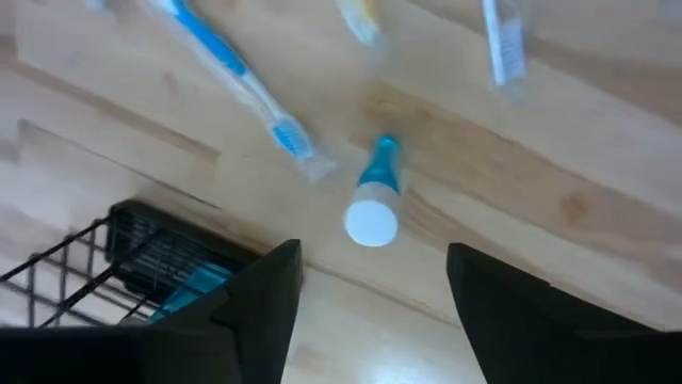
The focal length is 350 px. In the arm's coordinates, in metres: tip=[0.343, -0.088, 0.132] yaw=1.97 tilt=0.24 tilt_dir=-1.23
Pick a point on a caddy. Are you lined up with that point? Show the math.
Caddy: pixel (128, 266)
Where the gripper would land: (388, 219)
Offset right in the picture ~ -0.215 m
Offset up in the picture ~ -0.090 m
Picture right, in the arm's axes = (cos(yaw), sin(yaw)) = (cos(1.97), sin(1.97)) = (-0.389, 0.921)
Picture up, in the arm's axes = (-sin(yaw), cos(yaw)) = (-0.921, -0.389)
Move = offset right * picture right + offset up * picture up = -0.215 * (-0.389, 0.921) + (-0.090) * (-0.921, -0.389) = (0.167, -0.163) m
Target = tip + move = (0.343, -0.088) + (0.167, -0.163) = (0.510, -0.251) m
Length of the move = sqrt(0.167**2 + (-0.163)**2) = 0.233 m
Lined up (within 0.02 m)? 0.233 >= 0.02, so no
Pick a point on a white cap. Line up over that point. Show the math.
White cap: pixel (374, 208)
Where the gripper would land: (388, 219)
Offset right in the picture ~ -0.005 m
Offset up in the picture ~ 0.004 m
Picture right, in the arm's axes = (cos(yaw), sin(yaw)) = (cos(1.97), sin(1.97)) = (-0.389, 0.921)
Picture up, in the arm's axes = (-sin(yaw), cos(yaw)) = (-0.921, -0.389)
Move = offset right * picture right + offset up * picture up = -0.005 * (-0.389, 0.921) + 0.004 * (-0.921, -0.389) = (-0.002, -0.006) m
Target = tip + move = (0.343, -0.088) + (-0.002, -0.006) = (0.341, -0.094) m
Length of the move = sqrt((-0.002)**2 + (-0.006)**2) = 0.006 m
Lined up before the move (within 0.02 m)? 0.006 < 0.02, so yes
